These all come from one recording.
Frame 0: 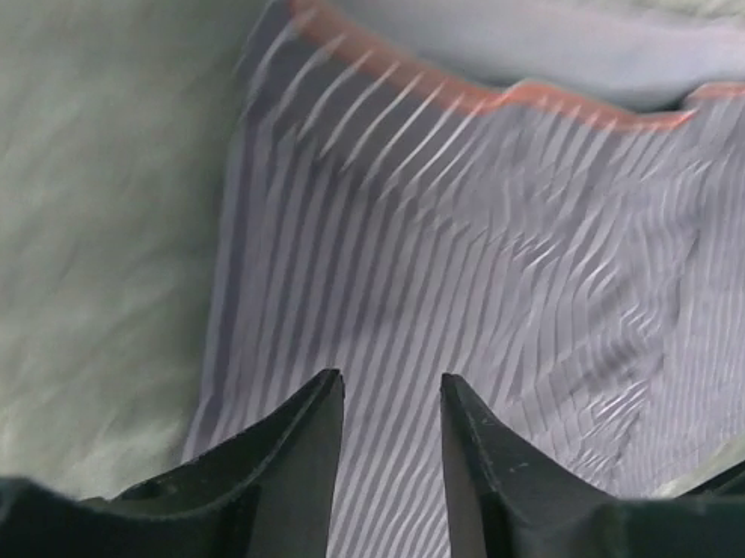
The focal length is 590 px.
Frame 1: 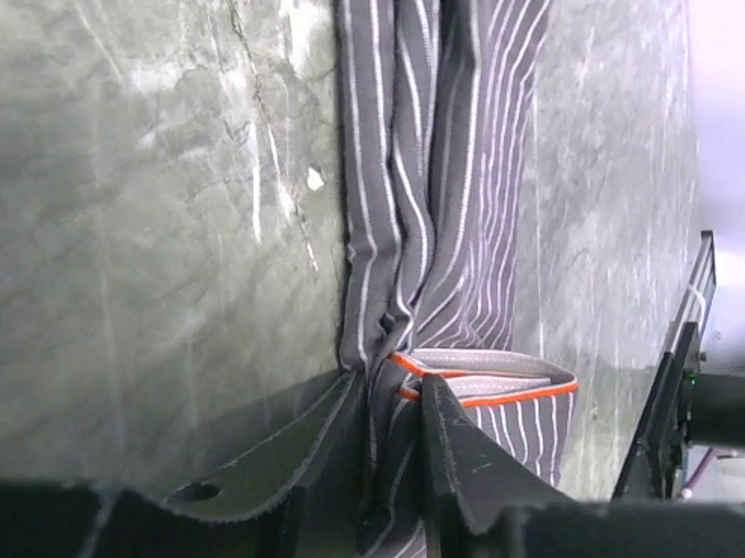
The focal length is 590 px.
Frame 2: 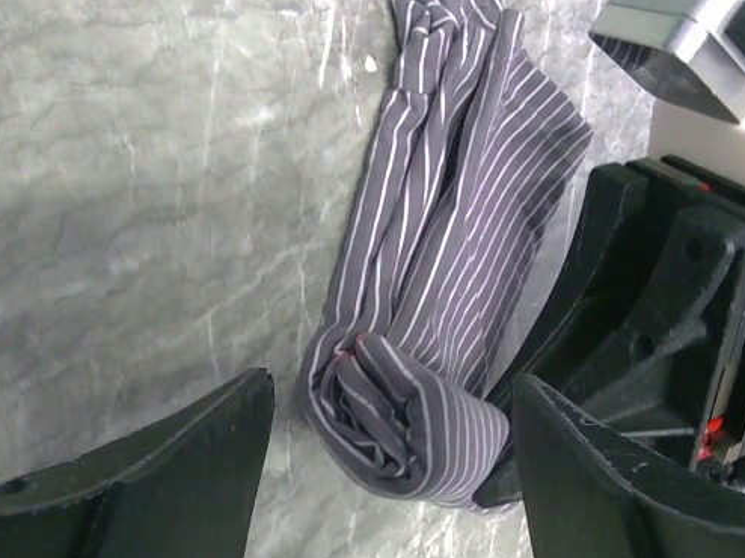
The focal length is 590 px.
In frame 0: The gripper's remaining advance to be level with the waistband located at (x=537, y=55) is three inches.
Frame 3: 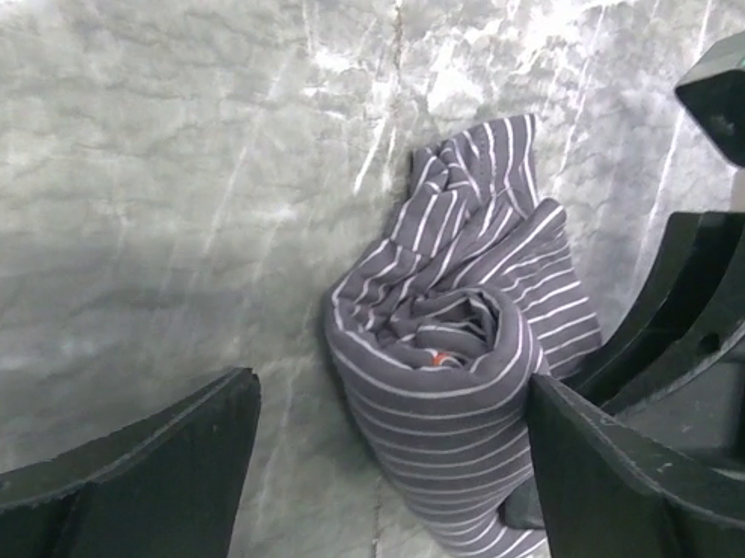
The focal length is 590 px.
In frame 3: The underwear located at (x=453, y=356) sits one inch from the gripper's fingertips.
